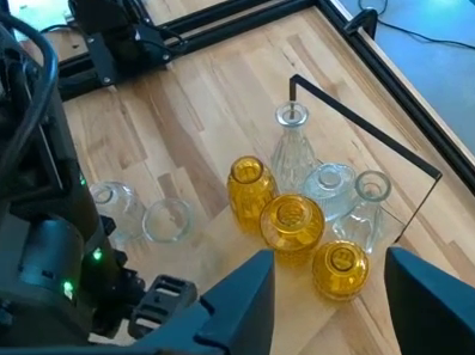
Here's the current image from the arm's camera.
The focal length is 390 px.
Input: Is the width of the yellow vase located at 251,185 smaller than 70 mm?
Output: Yes
Input: Relative to the yellow vase located at 251,185, how far left/right, up/down and forward/back is the amber vase located at 291,216, using the camera's directions? Use mm.
Output: Right 43 mm, down 34 mm and back 9 mm
